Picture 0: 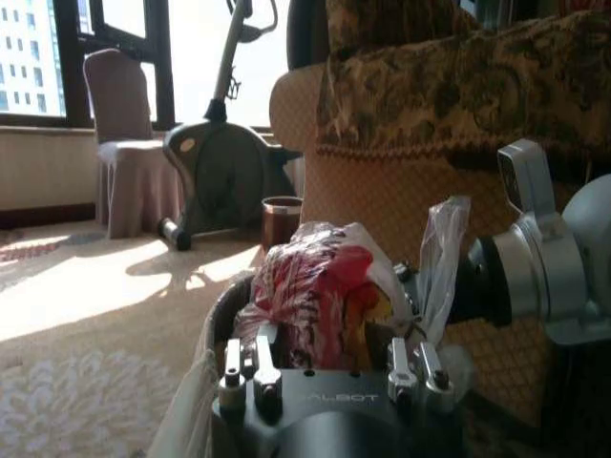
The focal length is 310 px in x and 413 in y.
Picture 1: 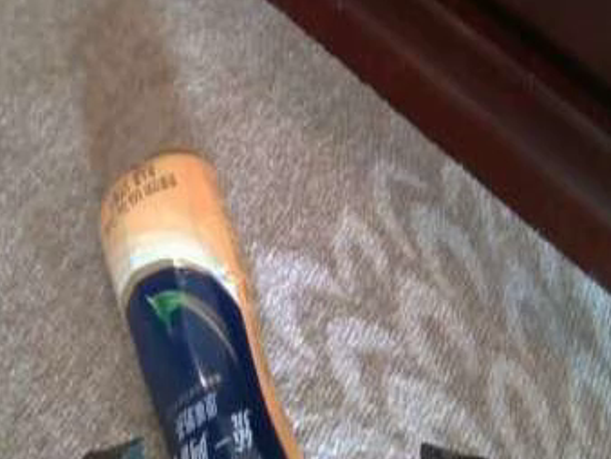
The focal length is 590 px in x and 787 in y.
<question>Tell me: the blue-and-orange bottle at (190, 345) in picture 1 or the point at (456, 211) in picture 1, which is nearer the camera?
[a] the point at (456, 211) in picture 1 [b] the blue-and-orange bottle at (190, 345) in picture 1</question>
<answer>b</answer>
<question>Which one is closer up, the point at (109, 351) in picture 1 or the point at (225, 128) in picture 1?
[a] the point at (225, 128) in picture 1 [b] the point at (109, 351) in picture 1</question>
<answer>b</answer>
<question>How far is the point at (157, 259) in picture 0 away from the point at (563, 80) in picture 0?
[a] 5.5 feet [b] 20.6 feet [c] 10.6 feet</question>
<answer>a</answer>
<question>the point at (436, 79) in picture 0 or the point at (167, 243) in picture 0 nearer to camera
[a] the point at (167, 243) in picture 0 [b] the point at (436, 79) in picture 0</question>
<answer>b</answer>
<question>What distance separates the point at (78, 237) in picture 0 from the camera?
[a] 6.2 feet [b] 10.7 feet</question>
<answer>a</answer>
